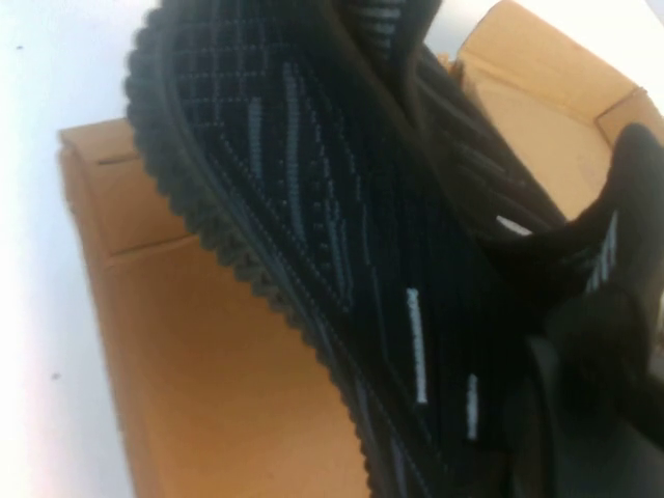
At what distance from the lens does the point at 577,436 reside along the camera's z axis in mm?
81

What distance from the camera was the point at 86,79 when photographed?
0.462m

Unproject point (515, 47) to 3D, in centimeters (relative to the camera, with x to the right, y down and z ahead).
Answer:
(11.5, -12.6, 37.8)

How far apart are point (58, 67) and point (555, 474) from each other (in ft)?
1.566

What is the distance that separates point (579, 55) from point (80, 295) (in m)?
0.359

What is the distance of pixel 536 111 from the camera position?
40.6 centimetres

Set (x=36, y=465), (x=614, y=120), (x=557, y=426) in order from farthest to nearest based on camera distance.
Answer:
(x=614, y=120) > (x=36, y=465) > (x=557, y=426)

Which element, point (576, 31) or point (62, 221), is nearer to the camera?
point (62, 221)

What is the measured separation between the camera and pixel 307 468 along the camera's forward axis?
1.145 ft

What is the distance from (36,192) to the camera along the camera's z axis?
0.415 meters

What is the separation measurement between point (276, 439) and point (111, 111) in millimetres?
263

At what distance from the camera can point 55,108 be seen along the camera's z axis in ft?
1.465

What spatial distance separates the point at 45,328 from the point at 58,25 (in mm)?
245

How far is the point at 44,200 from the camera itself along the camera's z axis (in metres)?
0.413

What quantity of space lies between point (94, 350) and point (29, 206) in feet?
0.359

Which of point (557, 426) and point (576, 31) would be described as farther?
point (576, 31)

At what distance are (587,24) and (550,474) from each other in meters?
0.601

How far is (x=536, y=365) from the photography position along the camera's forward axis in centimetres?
9.9

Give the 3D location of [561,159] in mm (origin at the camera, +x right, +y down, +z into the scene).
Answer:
(156, -63, 410)

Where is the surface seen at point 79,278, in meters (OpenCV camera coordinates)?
(-0.153, 0.014, 0.394)

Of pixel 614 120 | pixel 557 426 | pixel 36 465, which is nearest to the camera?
pixel 557 426

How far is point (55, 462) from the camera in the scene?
0.345m
